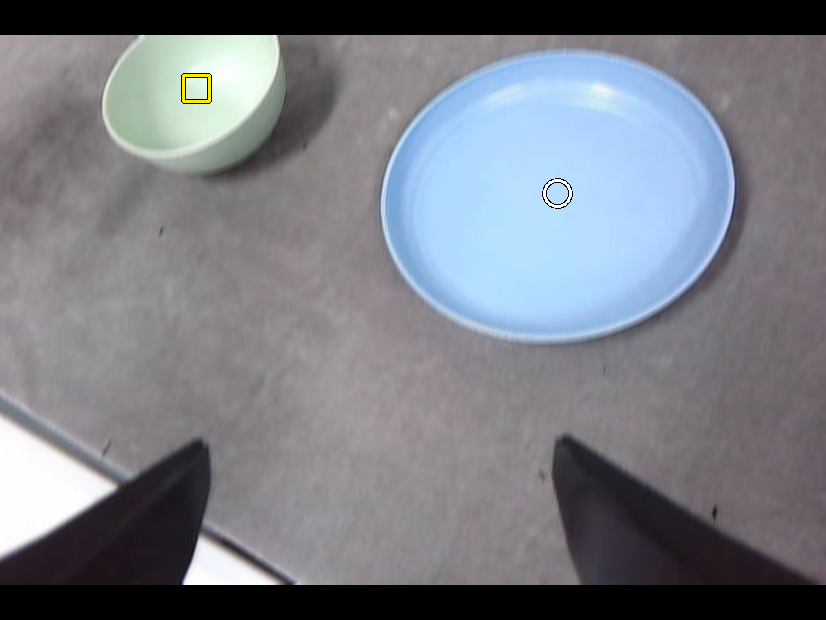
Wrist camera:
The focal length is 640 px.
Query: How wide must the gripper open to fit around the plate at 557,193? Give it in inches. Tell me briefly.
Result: About 7.8 in, judging by the image.
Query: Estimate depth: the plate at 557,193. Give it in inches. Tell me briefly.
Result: Around 15.7 in.
